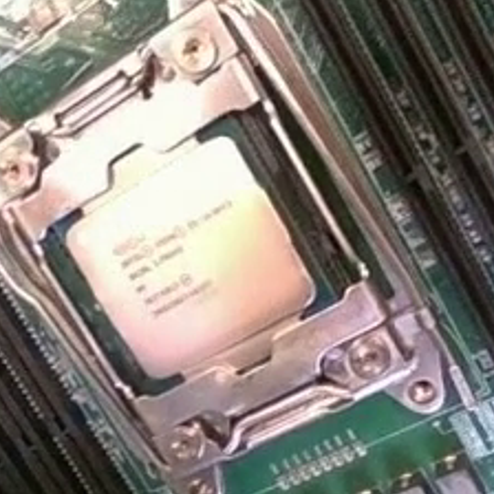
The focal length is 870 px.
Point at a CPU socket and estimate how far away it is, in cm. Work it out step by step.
Location: (184, 219)
Edges: (53, 338), (357, 153)
Apparent size = √((357 - 53)² + (338 - 153)²) = 356 px
Actual size ≈ 7.8 cm
Distance = focal length · actual size / apparent size = 870 · 7.8 / 356 = 19.1 cm
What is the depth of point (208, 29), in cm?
16.5
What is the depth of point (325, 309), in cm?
17.6
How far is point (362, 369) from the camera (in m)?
0.178
